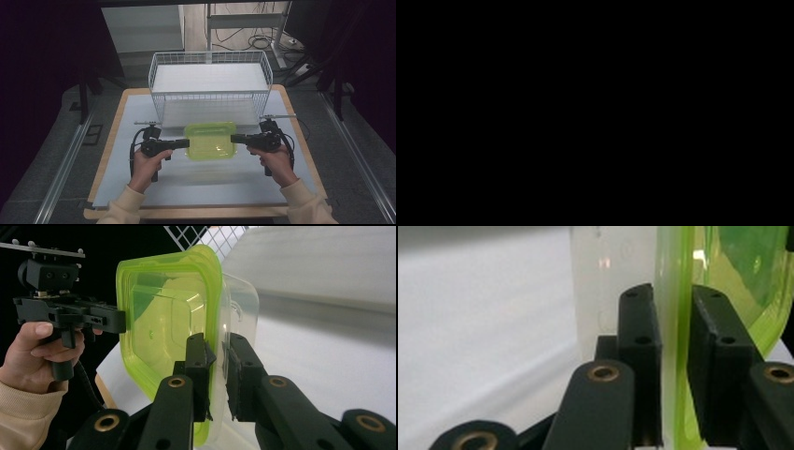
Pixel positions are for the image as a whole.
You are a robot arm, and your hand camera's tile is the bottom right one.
How much extra distance from the camera does the spot at (506, 306) have compared with the spot at (760, 391)?
A: 0.188 metres B: 0.588 metres C: 0.332 metres
=> A
how far away is the spot at (475, 402) from the spot at (760, 391)
A: 0.085 metres B: 0.180 metres C: 0.380 metres
=> B
Give me the depth of the spot at (560, 268).
A: 0.621 metres B: 0.299 metres
=> B
Give me the depth of the spot at (471, 316).
A: 0.144 metres B: 0.649 metres C: 0.238 metres D: 0.393 metres
=> C
Give me the depth of the spot at (480, 417).
A: 0.499 metres B: 0.328 metres C: 0.215 metres
=> C
I'd like the distance from the camera to the spot at (475, 402).
A: 0.745 metres B: 0.403 metres C: 0.218 metres
=> C
